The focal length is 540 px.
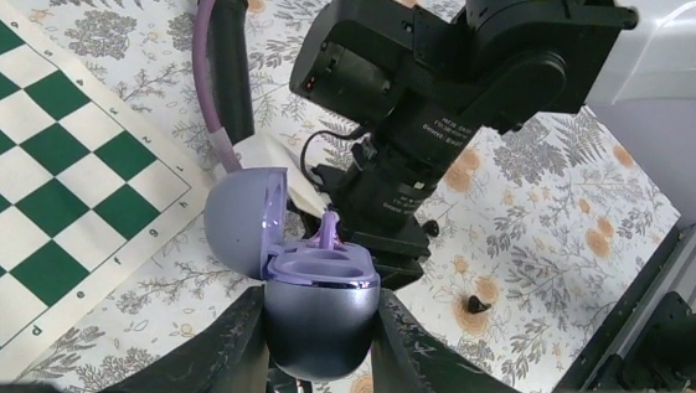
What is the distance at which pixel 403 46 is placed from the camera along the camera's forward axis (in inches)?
11.40

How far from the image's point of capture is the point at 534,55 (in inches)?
10.43

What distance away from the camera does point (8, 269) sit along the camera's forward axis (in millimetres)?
347

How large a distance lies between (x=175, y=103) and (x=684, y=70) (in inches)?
15.31

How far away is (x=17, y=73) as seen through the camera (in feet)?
1.398

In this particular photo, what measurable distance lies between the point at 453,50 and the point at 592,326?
0.430 m

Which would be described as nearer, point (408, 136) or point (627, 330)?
point (408, 136)

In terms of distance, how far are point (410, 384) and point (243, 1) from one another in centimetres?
53.1

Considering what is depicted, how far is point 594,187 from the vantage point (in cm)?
75.2

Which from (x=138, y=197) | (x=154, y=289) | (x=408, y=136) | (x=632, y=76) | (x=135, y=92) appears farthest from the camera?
(x=135, y=92)

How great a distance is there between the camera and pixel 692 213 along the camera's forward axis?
2.808ft

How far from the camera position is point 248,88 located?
19.55 inches

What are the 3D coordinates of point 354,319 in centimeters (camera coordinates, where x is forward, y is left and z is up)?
(11.7, -0.1, -2.7)

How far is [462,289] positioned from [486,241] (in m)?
0.080

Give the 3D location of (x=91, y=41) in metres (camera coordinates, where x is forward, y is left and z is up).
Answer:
(0.480, 0.232, 0.139)

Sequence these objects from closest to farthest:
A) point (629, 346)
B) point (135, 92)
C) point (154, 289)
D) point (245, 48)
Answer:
point (154, 289) → point (135, 92) → point (245, 48) → point (629, 346)

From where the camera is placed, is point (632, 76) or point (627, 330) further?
point (627, 330)

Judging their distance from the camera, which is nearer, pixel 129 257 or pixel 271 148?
pixel 271 148

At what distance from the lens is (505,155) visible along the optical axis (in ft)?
2.269

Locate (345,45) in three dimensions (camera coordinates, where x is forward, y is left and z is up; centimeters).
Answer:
(29.0, 0.2, 8.0)

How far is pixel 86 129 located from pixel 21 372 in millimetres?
199

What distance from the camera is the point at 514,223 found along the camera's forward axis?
2.060ft

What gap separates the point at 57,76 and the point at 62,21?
6.7cm
